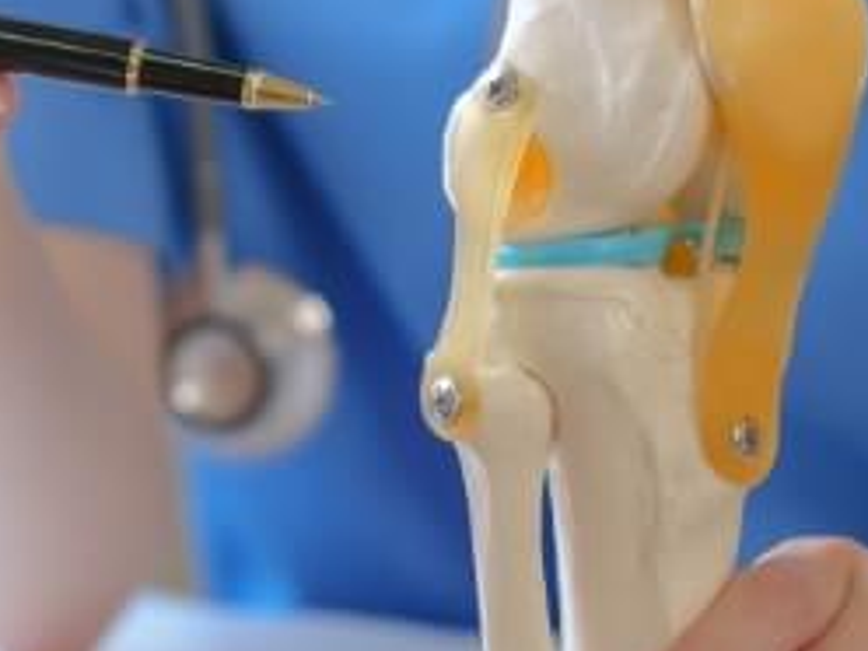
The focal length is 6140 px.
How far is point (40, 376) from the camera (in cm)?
147.0
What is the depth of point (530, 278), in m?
1.108
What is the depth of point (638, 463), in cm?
110.8
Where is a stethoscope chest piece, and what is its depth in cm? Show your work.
Location: (246, 362)
Opposite edges: (239, 267), (257, 456)
Size in pixels = sqrt((257 - 239)**2 + (456 - 267)**2) = 190 px
Physical size ~ 4.4 cm
Distance from the camera = focal length * physical size / size in pixels = 6140 * 4.4 / 190 = 142.2 cm
